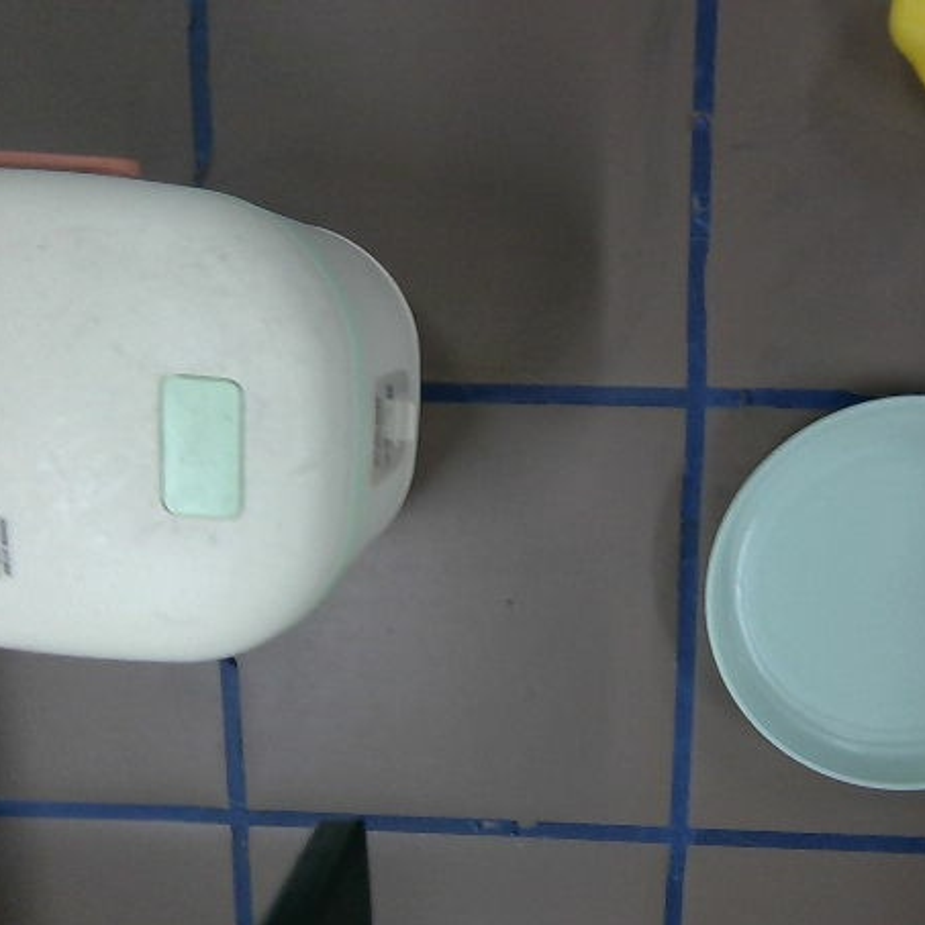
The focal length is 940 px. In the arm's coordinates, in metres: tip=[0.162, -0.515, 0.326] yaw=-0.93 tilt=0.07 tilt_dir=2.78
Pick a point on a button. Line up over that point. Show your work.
Button: at (201, 407)
Where the gripper would land: (641, 525)
Error right in the picture ≈ -0.134 m
Error up in the picture ≈ 0.069 m
Picture right, in the arm's axes = (cos(yaw), sin(yaw)) = (cos(-0.93), sin(-0.93)) = (0.598, -0.802)
Picture up, in the arm's axes = (-sin(yaw), cos(yaw)) = (0.802, 0.598)
Move = error right × picture right + error up × picture up = -0.134 × (0.598, -0.802) + 0.069 × (0.802, 0.598) = (-0.025, 0.149) m
Goal = tip + move = (0.162, -0.515) + (-0.025, 0.149) = (0.137, -0.366) m
Distance to move = √((-0.025)² + 0.149²) = 0.151 m
Lined up already (within 0.02 m)? 0.151 ≥ 0.02, so no
